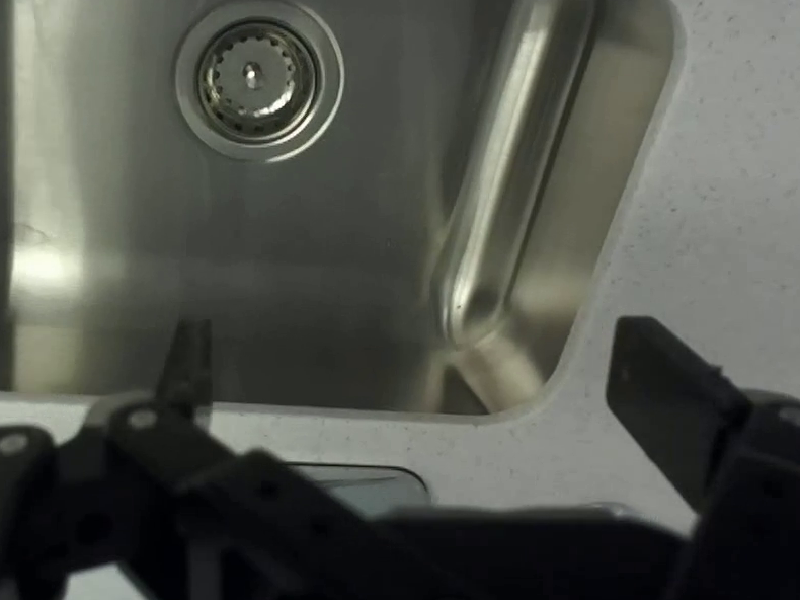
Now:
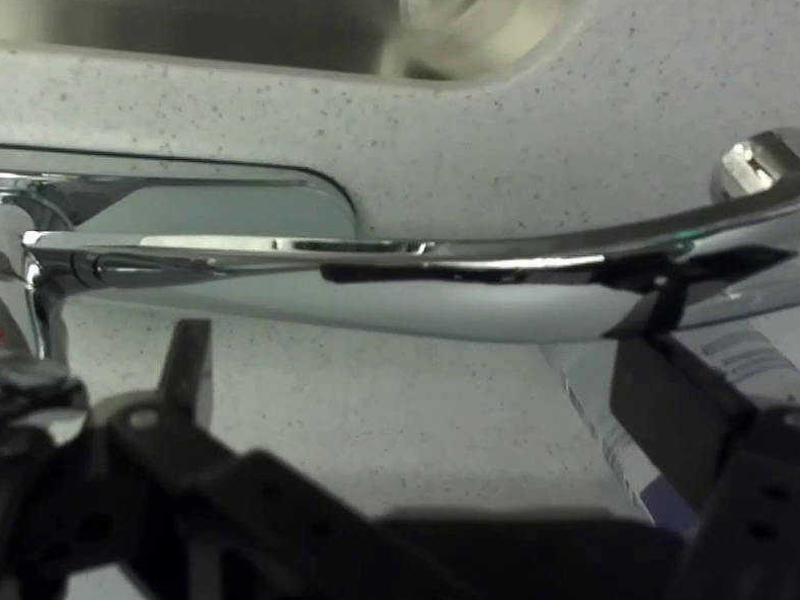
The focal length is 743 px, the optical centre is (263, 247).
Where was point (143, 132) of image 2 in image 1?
[307, 450]
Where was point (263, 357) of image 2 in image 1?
hidden
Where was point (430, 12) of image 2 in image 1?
[464, 335]
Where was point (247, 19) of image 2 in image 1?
[342, 332]
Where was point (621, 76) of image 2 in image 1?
[583, 416]
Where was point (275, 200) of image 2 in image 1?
[382, 487]
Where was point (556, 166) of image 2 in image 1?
[549, 462]
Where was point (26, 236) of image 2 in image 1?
hidden
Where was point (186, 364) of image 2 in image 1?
on the gripper
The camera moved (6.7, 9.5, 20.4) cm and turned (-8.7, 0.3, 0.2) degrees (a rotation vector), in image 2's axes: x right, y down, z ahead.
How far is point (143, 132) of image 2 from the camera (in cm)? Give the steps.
In image 1: (307, 450)
Lens distortion: small
Without the rotation = (307, 450) rotated by (8.7, -0.3, -0.2) degrees = (302, 333)
Parallax in y = 333 - 132 = 201 px
Pixels from centre = 333 - 247 = 86 px
Depth = (focal length * move down - pixels from centre * move ahead) / parallax = (743 * 9.5 - 86 * 20.4) / 201 = (7058.5 - 1754.4) / 201 = 5304.1 / 201 = 26.4 cm
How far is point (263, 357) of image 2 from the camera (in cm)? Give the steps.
In image 1: hidden, so can't triangulate
Estimated depth ~ 32.8 cm
